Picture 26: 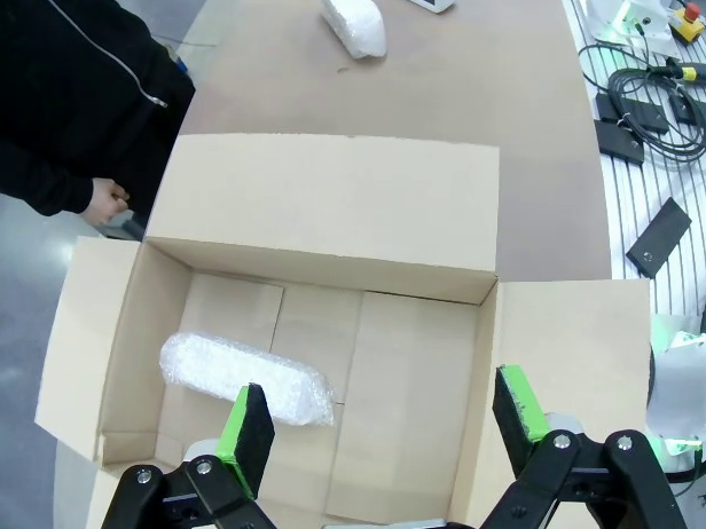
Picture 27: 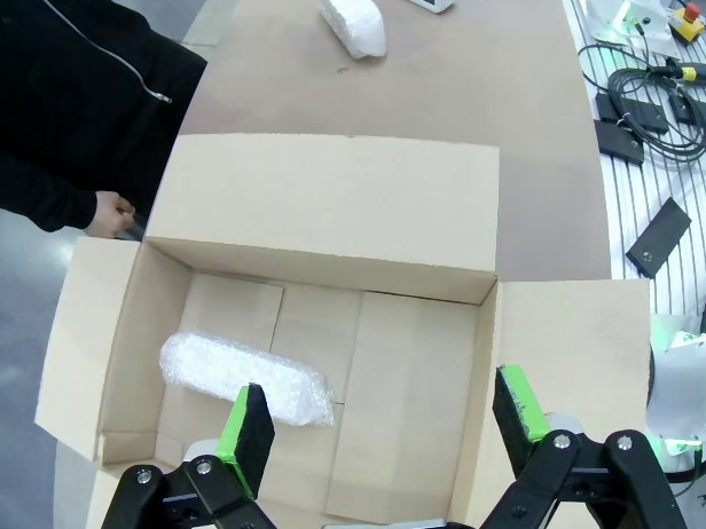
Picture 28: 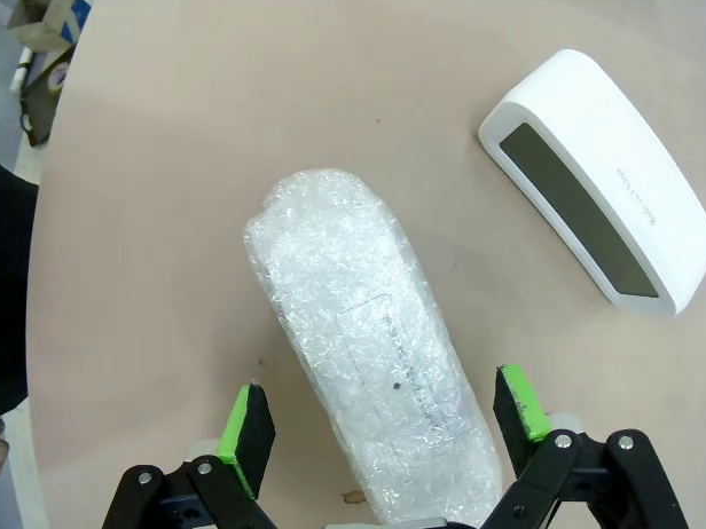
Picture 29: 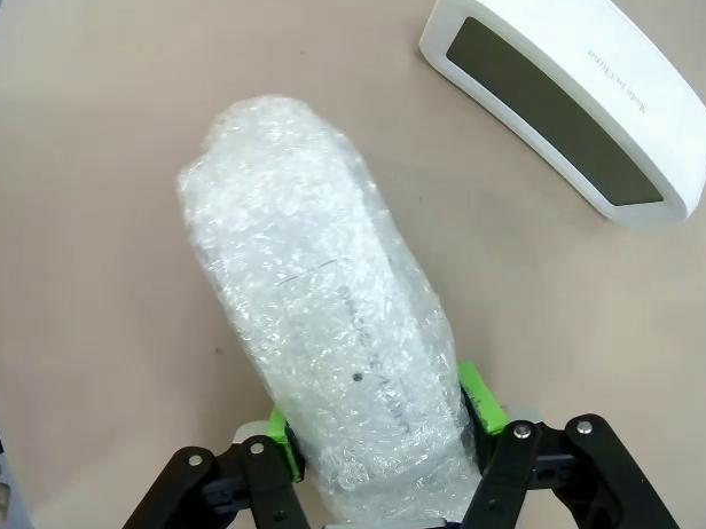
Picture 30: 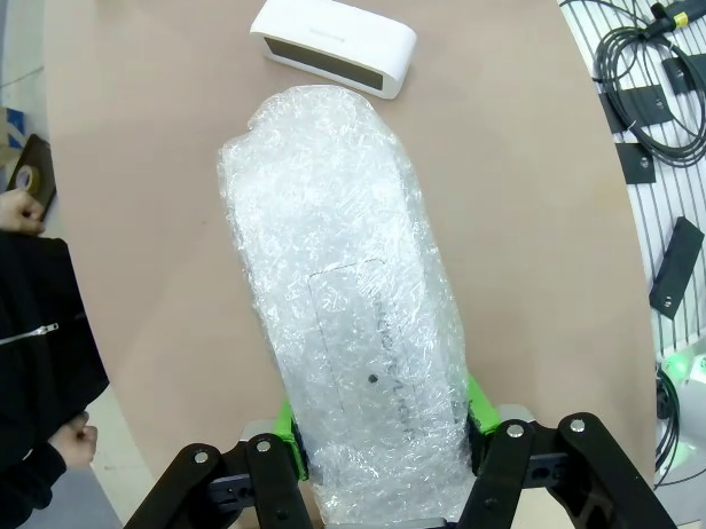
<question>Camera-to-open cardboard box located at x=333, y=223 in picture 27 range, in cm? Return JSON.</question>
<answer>{"result_cm": 36.1}</answer>
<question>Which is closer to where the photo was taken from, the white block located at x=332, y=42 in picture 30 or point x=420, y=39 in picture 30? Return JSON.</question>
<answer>{"result": "white block located at x=332, y=42 in picture 30"}</answer>
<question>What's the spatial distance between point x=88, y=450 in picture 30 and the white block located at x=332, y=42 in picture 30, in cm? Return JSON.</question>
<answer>{"result_cm": 64.0}</answer>
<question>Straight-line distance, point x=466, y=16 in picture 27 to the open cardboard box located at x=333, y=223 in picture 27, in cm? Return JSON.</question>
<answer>{"result_cm": 46.0}</answer>
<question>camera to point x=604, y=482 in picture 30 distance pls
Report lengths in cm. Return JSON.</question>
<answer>{"result_cm": 7.2}</answer>
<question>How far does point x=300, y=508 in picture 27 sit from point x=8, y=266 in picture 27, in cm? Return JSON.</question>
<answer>{"result_cm": 233.1}</answer>
